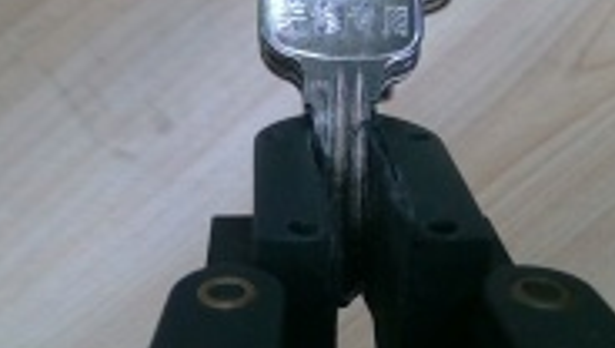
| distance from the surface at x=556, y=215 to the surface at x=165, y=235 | 12 centimetres |
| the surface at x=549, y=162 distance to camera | 23 centimetres |
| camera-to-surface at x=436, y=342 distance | 8 centimetres |
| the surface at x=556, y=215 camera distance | 23 centimetres |
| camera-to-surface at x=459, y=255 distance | 8 centimetres |
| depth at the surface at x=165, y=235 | 23 centimetres |
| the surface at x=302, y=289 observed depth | 8 centimetres |
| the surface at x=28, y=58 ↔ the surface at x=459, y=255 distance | 20 centimetres |
